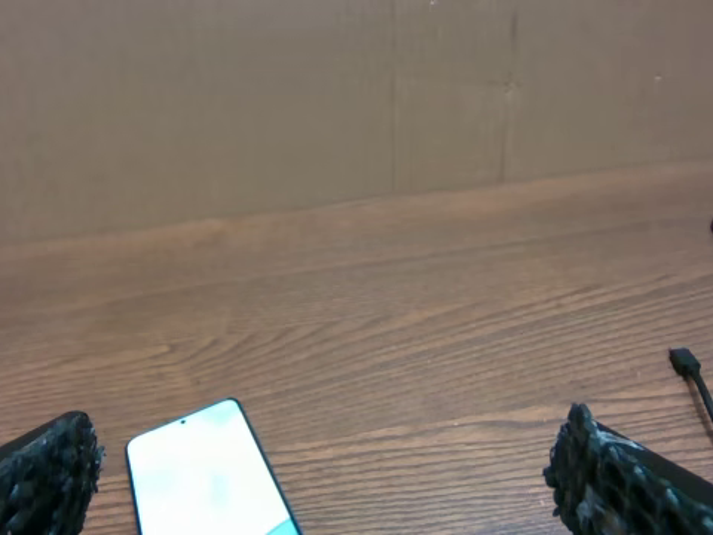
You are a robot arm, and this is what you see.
Depth reading at the plain brown board at (302, 103) in meters? Digits only. Answer: 0.566
Which is nearer in depth, pixel (612, 394) or pixel (553, 162)? Answer: pixel (612, 394)
between pixel (514, 413) and pixel (186, 190) which is further from camera Answer: pixel (186, 190)
Report the depth value at pixel (254, 508). Answer in meters. Digits only. Answer: 0.251
For this image, determine the depth of pixel (302, 511). Answer in meters. Digits only. Answer: 0.260
Along the viewing direction, how far away is pixel (138, 149) in meters? Digits only. Answer: 0.557
